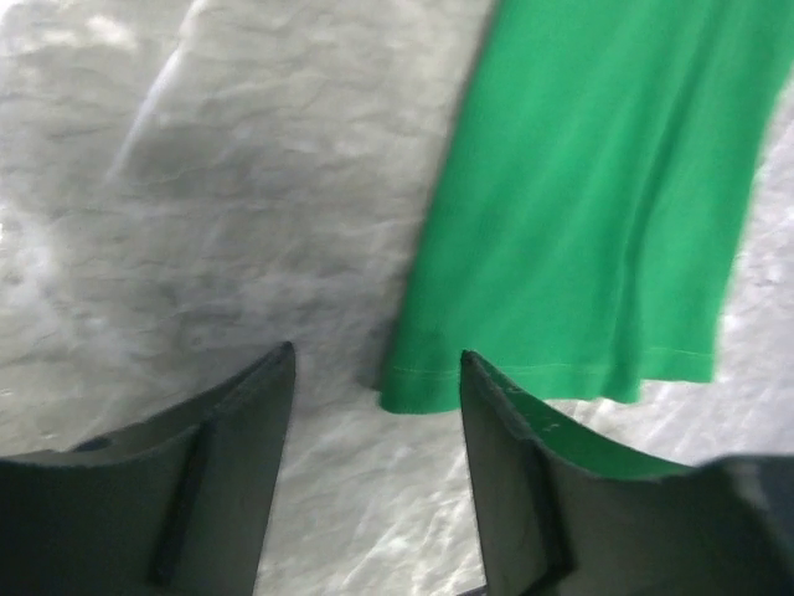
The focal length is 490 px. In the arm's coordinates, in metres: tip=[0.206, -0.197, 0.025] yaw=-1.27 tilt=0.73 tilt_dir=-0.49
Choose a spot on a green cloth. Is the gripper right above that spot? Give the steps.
Green cloth: pixel (588, 210)
Going straight down, the gripper lands at: (350, 337)
Error right in the image ≈ 0.103 m
Error up in the image ≈ 0.034 m
Image right, in the arm's axes = (cos(yaw), sin(yaw)) = (cos(-1.27), sin(-1.27)) = (0.296, -0.955)
Image up, in the arm's axes = (-sin(yaw), cos(yaw)) = (0.955, 0.296)
Move = error right × image right + error up × image up = 0.103 × (0.296, -0.955) + 0.034 × (0.955, 0.296) = (0.063, -0.088) m
Goal = tip + move = (0.206, -0.197) + (0.063, -0.088) = (0.269, -0.285) m
Distance to move = √(0.063² + (-0.088)²) = 0.108 m
Lined up (within 0.02 m)? 0.108 ≥ 0.02, so no
